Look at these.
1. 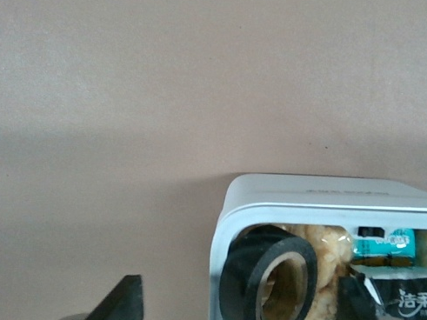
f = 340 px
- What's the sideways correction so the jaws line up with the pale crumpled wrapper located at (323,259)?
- right: 4.3 cm
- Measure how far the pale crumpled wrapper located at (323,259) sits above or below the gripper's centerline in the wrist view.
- up: 1.5 cm
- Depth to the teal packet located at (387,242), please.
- 18.7 cm
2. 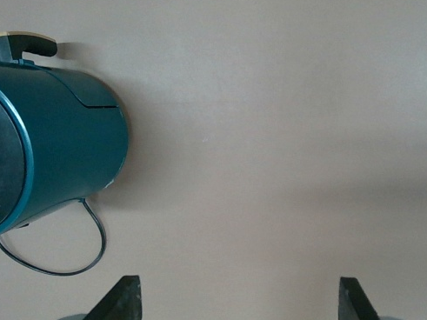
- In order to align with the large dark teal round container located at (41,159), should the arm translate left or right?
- left
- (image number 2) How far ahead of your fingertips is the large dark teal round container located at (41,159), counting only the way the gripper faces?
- 21.1 cm
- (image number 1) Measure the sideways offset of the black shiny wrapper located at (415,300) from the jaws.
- right: 8.5 cm
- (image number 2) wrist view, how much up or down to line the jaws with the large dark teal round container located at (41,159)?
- up: 5.7 cm
